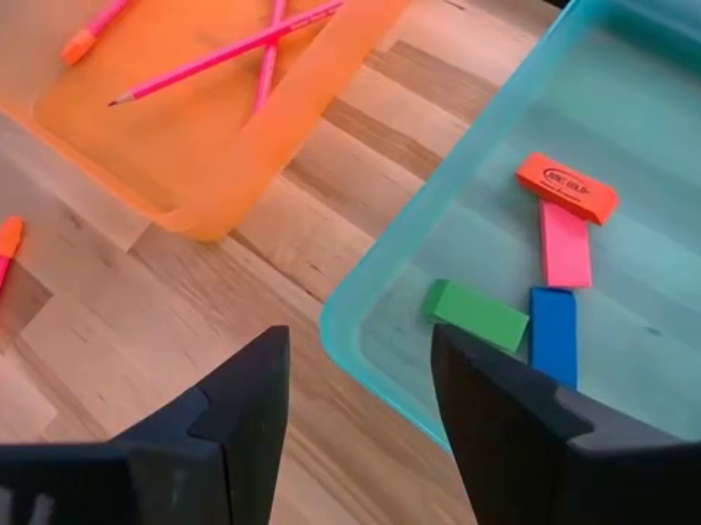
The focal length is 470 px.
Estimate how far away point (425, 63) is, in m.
0.287
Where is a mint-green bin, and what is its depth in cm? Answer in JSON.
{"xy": [638, 95], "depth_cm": 26.5}
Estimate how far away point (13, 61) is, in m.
0.288
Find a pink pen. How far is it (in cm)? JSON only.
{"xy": [269, 66], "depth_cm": 29.0}
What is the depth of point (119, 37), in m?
0.316
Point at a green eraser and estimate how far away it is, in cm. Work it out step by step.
Pixel: (456, 305)
Edges: (428, 295), (523, 333)
Apparent size = √((523 - 428)² + (333 - 295)²) = 102 px
Physical size ≈ 5.0 cm
Distance from the camera = focal length · physical size / apparent size = 470 · 5.0 / 102 = 23.0 cm
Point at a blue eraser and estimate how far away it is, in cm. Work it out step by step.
Pixel: (554, 355)
Edges: (530, 338), (576, 338)
Apparent size = 576 - 530 = 46 px
Physical size ≈ 2.1 cm
Distance from the camera = focal length · physical size / apparent size = 470 · 2.1 / 46 = 21.5 cm
